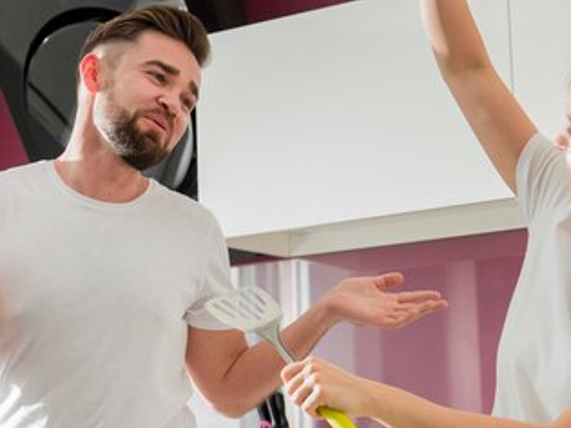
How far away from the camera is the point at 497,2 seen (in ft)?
9.59

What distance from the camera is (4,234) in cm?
199

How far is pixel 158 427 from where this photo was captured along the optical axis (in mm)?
1946

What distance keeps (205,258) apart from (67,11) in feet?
4.96

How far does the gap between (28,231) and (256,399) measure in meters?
0.44

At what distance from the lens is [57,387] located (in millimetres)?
1925

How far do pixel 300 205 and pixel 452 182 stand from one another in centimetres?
38

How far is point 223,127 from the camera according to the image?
328cm

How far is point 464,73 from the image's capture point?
1913 millimetres

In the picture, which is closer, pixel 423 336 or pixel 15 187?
pixel 15 187

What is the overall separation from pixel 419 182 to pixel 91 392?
1243 millimetres

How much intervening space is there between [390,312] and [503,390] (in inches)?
9.4

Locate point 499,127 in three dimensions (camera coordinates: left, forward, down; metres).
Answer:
(-0.30, 1.90, -0.12)

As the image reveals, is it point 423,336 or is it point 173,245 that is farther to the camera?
point 423,336

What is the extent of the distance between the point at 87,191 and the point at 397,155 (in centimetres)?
107

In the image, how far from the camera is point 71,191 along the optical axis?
2.06 m

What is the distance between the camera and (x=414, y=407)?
1540mm

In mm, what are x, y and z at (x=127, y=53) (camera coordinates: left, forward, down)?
(247, 2182, -251)

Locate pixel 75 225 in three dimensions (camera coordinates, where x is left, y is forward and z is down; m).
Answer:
(0.30, 2.01, 0.02)

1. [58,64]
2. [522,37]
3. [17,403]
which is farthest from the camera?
[58,64]

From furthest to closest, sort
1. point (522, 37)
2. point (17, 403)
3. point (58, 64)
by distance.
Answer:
point (58, 64)
point (522, 37)
point (17, 403)

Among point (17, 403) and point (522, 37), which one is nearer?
point (17, 403)

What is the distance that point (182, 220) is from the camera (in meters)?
2.12
